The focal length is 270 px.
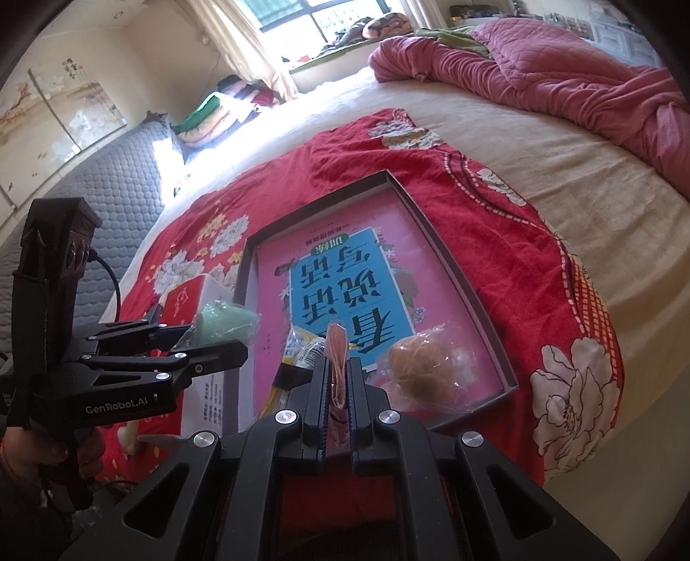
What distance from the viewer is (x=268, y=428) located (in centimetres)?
7.3

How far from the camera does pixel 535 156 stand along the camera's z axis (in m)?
0.26

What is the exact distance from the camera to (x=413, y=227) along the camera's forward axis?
279mm

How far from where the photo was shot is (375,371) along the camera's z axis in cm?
20.6

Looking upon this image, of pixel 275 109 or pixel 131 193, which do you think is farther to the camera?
pixel 275 109

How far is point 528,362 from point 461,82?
0.73 m

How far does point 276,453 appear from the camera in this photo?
0.06m

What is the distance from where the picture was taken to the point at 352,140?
517 millimetres

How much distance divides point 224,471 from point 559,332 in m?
0.22

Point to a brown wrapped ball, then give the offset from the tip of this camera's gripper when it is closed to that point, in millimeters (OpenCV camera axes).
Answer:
(421, 371), offset (48, 9, 22)

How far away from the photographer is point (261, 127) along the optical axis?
1.14 m

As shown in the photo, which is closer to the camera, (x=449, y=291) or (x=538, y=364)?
(x=538, y=364)

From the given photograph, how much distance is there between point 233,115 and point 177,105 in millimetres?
1107

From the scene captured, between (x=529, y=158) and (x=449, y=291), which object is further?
(x=529, y=158)

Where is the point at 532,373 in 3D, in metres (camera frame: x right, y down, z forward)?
(0.131, 0.052, 0.141)

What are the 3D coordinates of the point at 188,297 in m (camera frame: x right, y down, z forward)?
(-0.160, 0.001, 0.249)

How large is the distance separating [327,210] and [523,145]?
1.060 feet

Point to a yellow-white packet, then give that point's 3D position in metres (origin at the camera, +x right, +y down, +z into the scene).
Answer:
(298, 347), at (-0.033, 0.042, 0.211)

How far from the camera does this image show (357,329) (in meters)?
0.24
